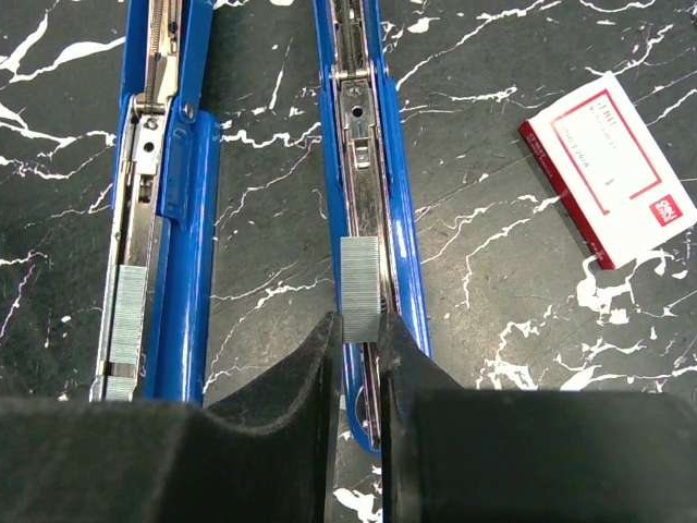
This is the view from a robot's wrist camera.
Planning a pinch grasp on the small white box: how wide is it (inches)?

~1.6 inches

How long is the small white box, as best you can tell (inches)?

~2.7 inches

